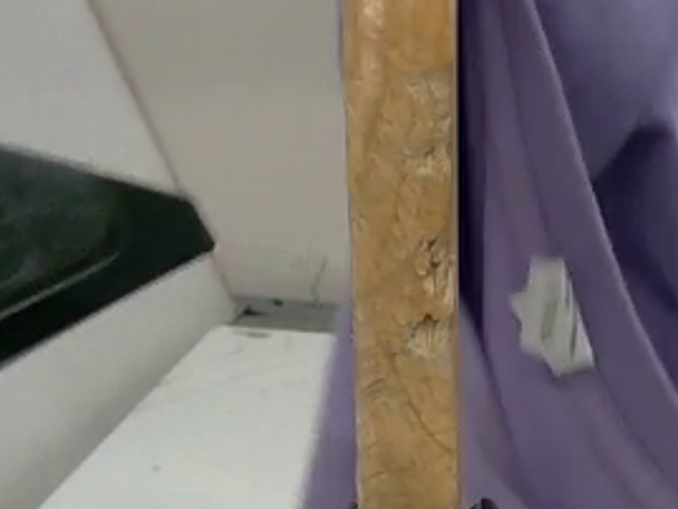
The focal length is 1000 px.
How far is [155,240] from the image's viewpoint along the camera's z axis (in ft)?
0.708

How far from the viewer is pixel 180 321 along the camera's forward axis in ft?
3.194

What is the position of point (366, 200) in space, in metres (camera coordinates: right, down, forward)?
(0.003, -0.005, 0.106)

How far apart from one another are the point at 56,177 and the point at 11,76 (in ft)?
2.375

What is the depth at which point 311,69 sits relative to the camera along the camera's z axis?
820 millimetres

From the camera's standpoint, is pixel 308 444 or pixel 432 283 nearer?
pixel 432 283

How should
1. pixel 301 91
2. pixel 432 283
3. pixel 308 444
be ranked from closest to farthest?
pixel 432 283
pixel 308 444
pixel 301 91

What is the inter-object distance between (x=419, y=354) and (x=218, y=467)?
70.4cm

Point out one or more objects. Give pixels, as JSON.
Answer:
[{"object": "tan wooden hanger", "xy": [407, 243]}, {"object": "lavender t-shirt", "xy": [628, 268]}]

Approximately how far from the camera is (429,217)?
0.347ft

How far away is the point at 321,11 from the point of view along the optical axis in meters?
0.787

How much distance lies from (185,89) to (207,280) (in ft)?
0.641

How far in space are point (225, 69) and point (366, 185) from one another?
779mm

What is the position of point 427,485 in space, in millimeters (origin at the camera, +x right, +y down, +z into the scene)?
(10, 25, 107)

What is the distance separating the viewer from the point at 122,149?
91.5 cm

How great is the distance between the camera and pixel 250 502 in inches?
28.93

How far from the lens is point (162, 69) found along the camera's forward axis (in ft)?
2.953
